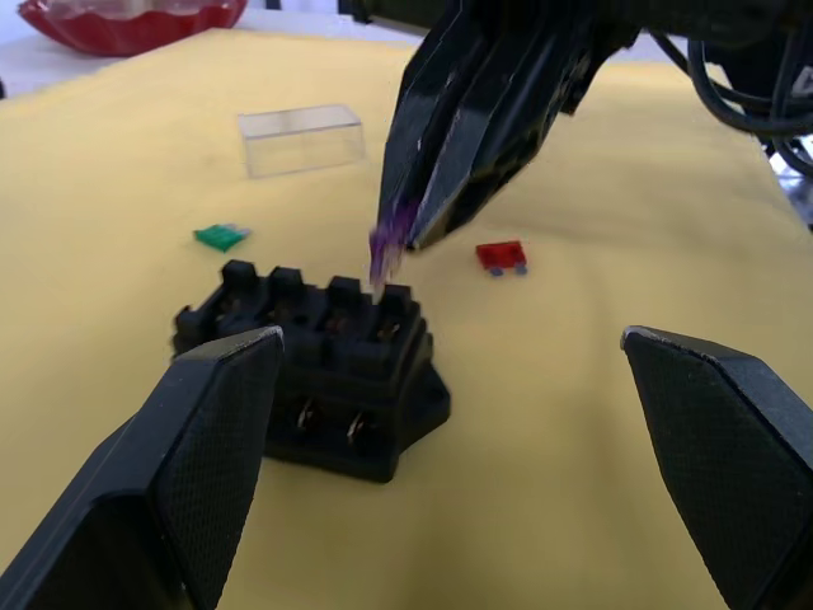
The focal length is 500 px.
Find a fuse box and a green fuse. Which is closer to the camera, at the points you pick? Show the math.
Fuse box: at (315, 369), depth ≈ 13.4 cm
Green fuse: at (222, 238), depth ≈ 23.3 cm
Comparison: 13.4 < 23.3
Answer: fuse box
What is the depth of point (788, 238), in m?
0.238
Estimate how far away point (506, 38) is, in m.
0.107
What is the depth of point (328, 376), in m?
0.133
